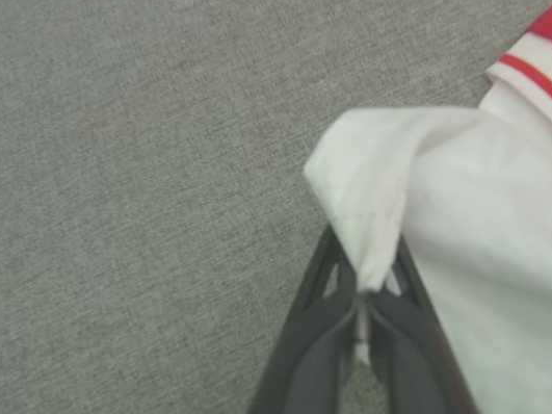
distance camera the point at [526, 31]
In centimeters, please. 14 centimeters
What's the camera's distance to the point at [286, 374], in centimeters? 7 centimeters
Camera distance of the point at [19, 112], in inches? 7 inches
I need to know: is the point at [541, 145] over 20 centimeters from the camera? no
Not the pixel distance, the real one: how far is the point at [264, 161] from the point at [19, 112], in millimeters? 92 millimeters
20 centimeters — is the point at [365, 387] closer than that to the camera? yes
